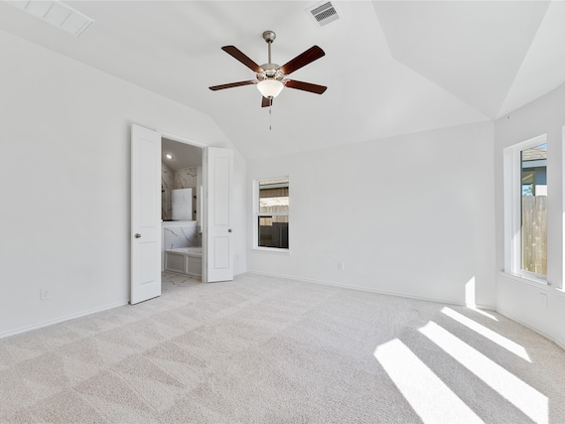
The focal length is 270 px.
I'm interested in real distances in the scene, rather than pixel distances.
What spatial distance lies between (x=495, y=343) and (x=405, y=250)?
1.62 m

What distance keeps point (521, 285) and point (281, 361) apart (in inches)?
112

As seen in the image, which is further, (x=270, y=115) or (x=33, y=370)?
(x=270, y=115)

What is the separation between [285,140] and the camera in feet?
16.2

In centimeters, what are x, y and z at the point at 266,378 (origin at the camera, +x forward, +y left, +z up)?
(200, 12, -126)

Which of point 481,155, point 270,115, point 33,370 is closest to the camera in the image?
point 33,370

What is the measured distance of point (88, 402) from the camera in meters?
1.73

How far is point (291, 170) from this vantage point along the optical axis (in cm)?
517

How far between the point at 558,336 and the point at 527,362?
630mm

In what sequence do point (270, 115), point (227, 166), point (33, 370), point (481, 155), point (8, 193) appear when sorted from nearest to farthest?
point (33, 370)
point (8, 193)
point (481, 155)
point (270, 115)
point (227, 166)

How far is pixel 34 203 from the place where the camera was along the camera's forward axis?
9.38 ft

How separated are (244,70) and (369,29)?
152 centimetres

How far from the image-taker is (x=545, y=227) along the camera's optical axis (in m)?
2.93

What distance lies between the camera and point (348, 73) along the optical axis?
3.43 metres

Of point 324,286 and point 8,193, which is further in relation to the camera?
point 324,286

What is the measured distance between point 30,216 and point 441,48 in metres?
4.66

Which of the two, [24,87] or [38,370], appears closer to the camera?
[38,370]

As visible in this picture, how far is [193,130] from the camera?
15.4 ft

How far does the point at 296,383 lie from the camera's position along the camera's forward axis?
1943mm

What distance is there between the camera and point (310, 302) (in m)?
3.78

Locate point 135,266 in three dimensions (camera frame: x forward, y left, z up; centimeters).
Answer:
(370, 206, -77)

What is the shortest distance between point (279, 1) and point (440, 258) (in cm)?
366

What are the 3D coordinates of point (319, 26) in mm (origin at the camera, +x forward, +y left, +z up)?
(2598, -357, 1816)
